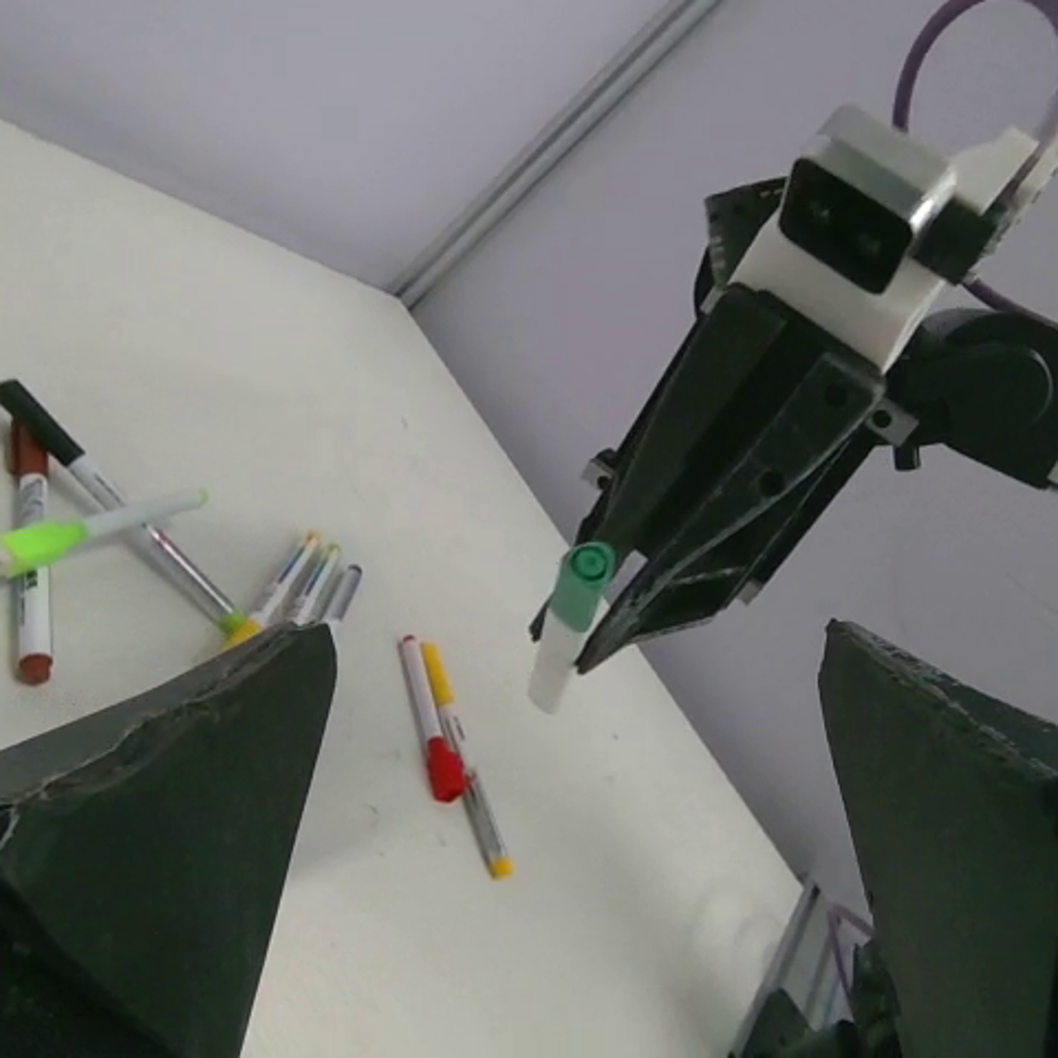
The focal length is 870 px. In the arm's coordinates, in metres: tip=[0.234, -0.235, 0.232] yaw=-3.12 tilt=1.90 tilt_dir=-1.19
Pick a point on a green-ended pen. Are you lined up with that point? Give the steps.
Green-ended pen: pixel (36, 545)
Where the gripper would land if lowered vertically: left of the picture
Error right in the picture ≈ -0.103 m, after correcting for the viewing angle (in raw pixels, the point is right of the landing spot)
Error up in the picture ≈ 0.161 m
Picture right, in the arm's axes = (cos(yaw), sin(yaw)) = (cos(-3.12), sin(-3.12)) = (-1.000, -0.022)
Picture up, in the arm's axes = (-sin(yaw), cos(yaw)) = (0.022, -1.000)
Move = error right × picture right + error up × picture up = -0.103 × (-1.000, -0.022) + 0.161 × (0.022, -1.000) = (0.107, -0.159) m
New position = tip + move = (0.234, -0.235) + (0.107, -0.159) = (0.341, -0.394) m
Length of the move = √(0.107² + (-0.159)²) = 0.192 m
Lined up (within 0.02 m)? 0.192 ≥ 0.02, so no
